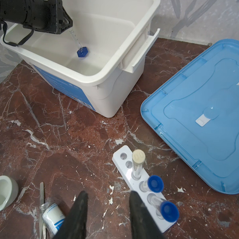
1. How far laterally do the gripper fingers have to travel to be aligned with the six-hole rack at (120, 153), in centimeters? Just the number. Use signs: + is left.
-3.1
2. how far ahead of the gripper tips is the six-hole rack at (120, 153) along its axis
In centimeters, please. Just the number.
15.6
